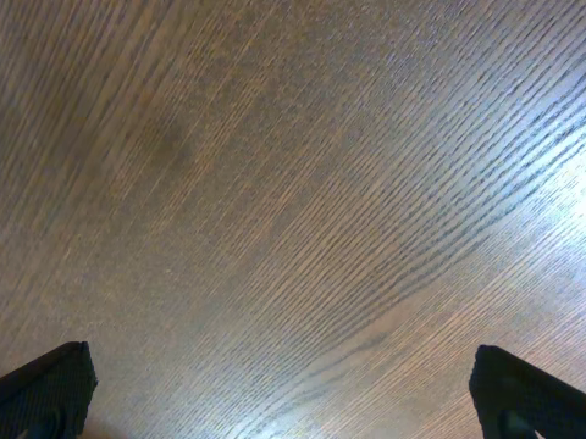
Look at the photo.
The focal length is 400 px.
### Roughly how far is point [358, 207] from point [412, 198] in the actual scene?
Around 2.6 cm.

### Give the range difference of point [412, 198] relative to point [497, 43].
Around 2.6 cm, I think.

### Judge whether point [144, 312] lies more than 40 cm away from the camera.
No.

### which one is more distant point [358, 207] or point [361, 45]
Point [358, 207] lies farther out.

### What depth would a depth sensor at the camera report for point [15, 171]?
I'd estimate 18.5 cm.

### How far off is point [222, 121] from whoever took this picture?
17.6 cm from the camera.

